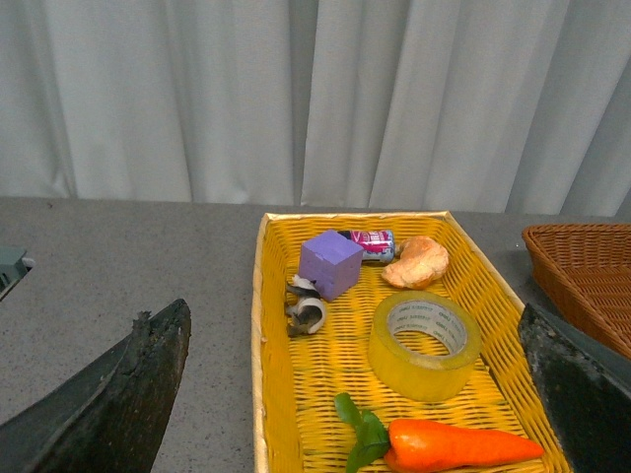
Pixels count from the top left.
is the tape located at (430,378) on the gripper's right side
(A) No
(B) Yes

B

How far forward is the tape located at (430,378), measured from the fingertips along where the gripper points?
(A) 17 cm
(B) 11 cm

A

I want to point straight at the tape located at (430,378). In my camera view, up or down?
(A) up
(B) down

B

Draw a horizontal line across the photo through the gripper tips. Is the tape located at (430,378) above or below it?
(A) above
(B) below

B

